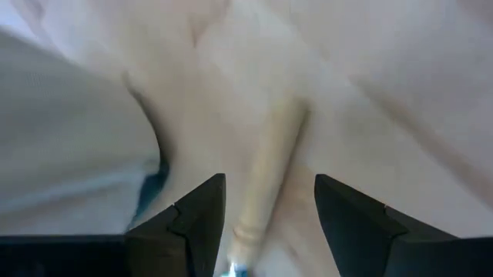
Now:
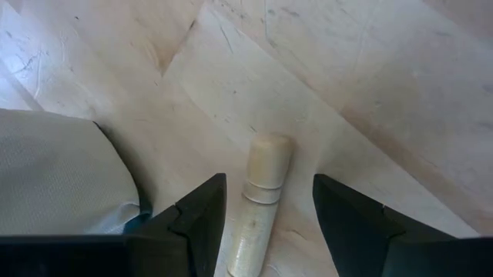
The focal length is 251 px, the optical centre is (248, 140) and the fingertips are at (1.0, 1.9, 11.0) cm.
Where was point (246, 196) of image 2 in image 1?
[258, 154]
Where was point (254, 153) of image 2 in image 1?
[270, 116]
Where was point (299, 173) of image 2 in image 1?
[312, 136]
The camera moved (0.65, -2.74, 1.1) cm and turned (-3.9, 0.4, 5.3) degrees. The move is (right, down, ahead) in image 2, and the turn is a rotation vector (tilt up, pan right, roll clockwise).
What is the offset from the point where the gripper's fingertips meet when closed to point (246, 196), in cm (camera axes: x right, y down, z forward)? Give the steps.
Match in image 1: (258, 154)
Lens distortion: small
Without the rotation = (258, 154) rotated by (3.9, -0.4, -5.3) degrees = (257, 136)
Parallax in y = 136 - 196 = -60 px
Pixels from centre = 136 - 140 = -4 px
Depth = (focal length * move down - pixels from centre * move ahead) / parallax = (251 * (-2.74) - (-4) * 1.1) / (-60) = (-687.74 - (-4.4)) / (-60) = -683.34 / (-60) = 11.4 cm
Right of the camera = (x - centre x) * depth / focal length = (246 - 248) * 11.4 / 251 = -0.1 cm
Down from the camera = (y - centre y) * depth / focal length = (196 - 140) * 11.4 / 251 = 2.5 cm
Offset = (right, down, depth) - fingertips = (-0.1, 2.5, 11.4) - (1.0, 1.9, 11.0) = (-1.1, 0.6, 0.4) cm
Is that point where the fingertips would close? yes
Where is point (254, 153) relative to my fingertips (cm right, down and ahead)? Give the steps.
Match in image 1: (270, 116)
Lens distortion: small
Without the rotation = (270, 116) rotated by (3.9, -0.4, -5.3) degrees = (265, 97)
Parallax in y = 97 - 153 = -56 px
Pixels from centre = 97 - 140 = -43 px
Depth = (focal length * move down - pixels from centre * move ahead) / parallax = (251 * (-2.74) - (-43) * 1.1) / (-56) = (-687.74 - (-47.3)) / (-56) = -640.44 / (-56) = 11.4 cm
Right of the camera = (x - centre x) * depth / focal length = (254 - 248) * 11.4 / 251 = 0.3 cm
Down from the camera = (y - centre y) * depth / focal length = (153 - 140) * 11.4 / 251 = 0.6 cm
Offset = (right, down, depth) - fingertips = (0.3, 0.6, 11.4) - (1.0, 1.9, 11.0) = (-0.7, -1.3, 0.4) cm
Is that point where the fingertips would close? maybe
